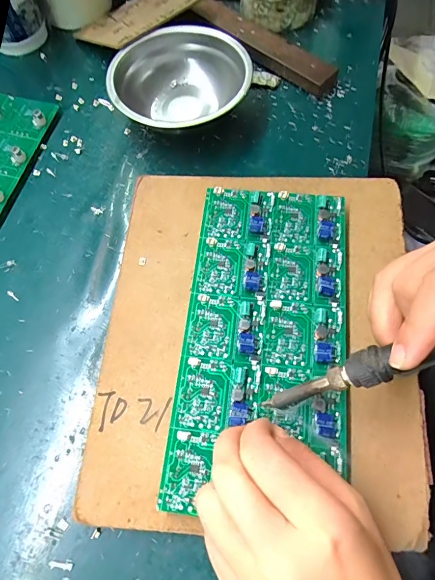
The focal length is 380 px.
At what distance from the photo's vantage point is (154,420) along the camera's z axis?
247 millimetres

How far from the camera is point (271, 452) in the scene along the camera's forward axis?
17.4 centimetres

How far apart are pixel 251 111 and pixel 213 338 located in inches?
9.65

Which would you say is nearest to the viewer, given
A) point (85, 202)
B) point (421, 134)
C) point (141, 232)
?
point (141, 232)

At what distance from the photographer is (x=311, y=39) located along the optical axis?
17.01 inches

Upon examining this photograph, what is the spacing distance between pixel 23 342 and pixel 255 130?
0.922 feet

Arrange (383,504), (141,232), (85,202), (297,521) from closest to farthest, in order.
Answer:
(297,521) → (383,504) → (141,232) → (85,202)

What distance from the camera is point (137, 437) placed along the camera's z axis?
24.4 centimetres

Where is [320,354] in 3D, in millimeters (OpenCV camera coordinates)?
(65, 41, 238)

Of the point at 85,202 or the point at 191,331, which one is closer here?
the point at 191,331

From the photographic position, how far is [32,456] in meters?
0.258

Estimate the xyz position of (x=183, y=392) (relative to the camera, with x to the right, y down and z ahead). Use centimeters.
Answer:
(-2.2, 6.6, 24.0)

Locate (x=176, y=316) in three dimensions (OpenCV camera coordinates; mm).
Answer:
(-30, 19, 272)

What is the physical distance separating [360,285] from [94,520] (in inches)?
9.22

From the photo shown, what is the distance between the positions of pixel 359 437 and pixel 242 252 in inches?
5.70

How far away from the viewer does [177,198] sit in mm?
316

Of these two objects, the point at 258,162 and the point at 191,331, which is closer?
the point at 191,331

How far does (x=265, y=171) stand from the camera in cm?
34.3

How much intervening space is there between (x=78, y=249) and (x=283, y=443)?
22.4 cm

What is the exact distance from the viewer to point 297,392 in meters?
0.218

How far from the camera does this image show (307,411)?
0.753 ft

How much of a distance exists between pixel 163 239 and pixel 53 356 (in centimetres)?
12.3

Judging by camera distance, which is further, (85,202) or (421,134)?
(421,134)
